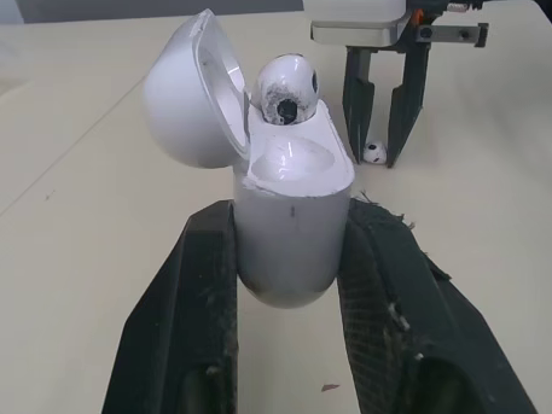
1. Is the lid's pixel column index in the image lower than the white earbud at [285, 94]'s? Answer in JSON.
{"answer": "yes"}
2. If the gripper were directly over the lid but should be over the white earbud at [285, 94], which way should it shift to correct the error, right or left? Answer in JSON.
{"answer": "right"}
